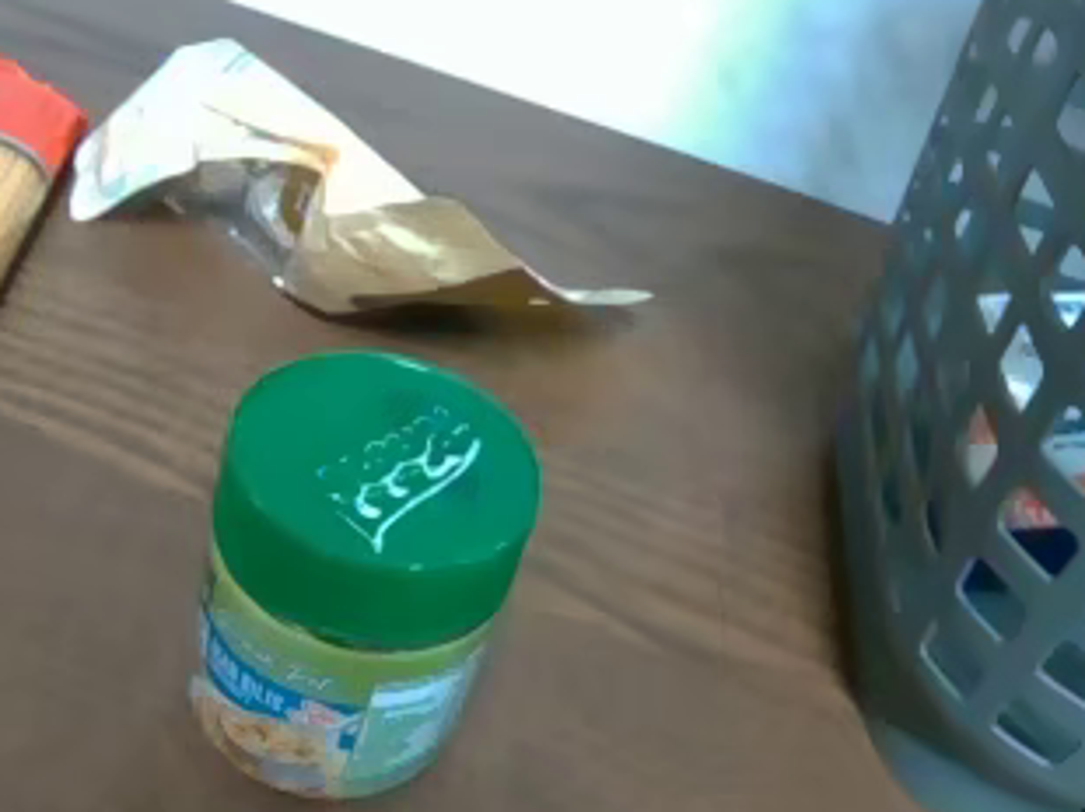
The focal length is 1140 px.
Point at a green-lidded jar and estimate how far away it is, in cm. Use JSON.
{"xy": [379, 470], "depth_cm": 22.8}
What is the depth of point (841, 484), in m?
0.400
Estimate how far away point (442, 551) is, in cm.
21.7
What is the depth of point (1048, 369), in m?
0.250
